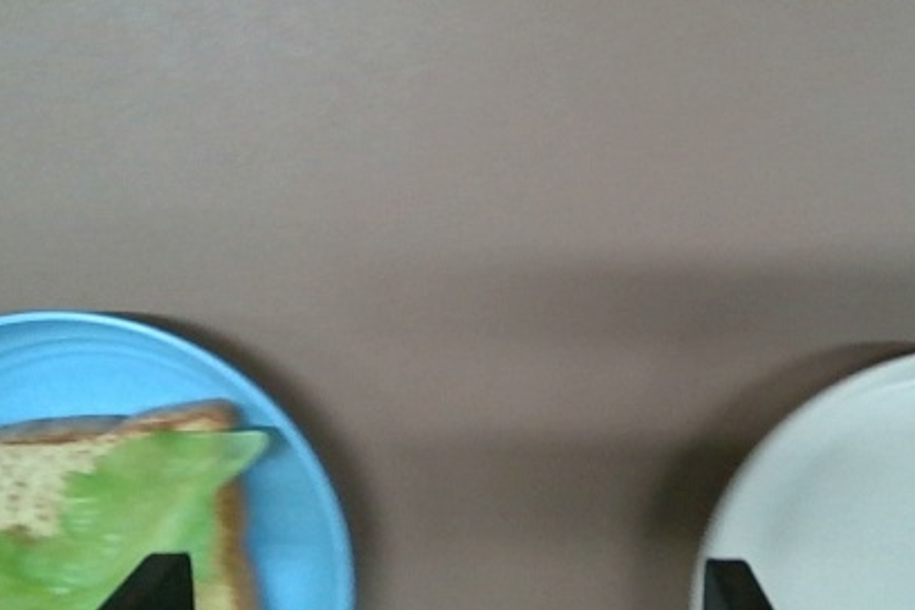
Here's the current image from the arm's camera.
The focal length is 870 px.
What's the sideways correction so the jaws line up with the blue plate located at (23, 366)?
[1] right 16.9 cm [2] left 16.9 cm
[2] left 16.9 cm

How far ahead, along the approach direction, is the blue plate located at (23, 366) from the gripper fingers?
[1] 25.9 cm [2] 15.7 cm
[2] 15.7 cm

